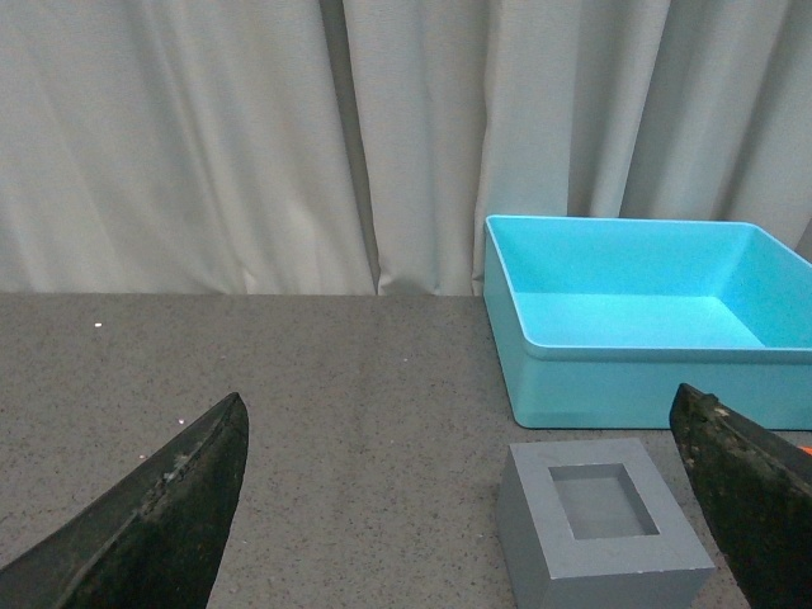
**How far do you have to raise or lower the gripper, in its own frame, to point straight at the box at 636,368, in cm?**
down: 17.0 cm

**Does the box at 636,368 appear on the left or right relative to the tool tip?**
right

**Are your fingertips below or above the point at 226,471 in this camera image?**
above

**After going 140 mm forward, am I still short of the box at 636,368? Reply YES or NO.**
YES

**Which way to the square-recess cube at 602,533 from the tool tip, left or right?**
right

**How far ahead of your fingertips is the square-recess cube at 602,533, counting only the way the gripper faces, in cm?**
11.3 cm

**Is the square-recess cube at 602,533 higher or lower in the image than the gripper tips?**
lower

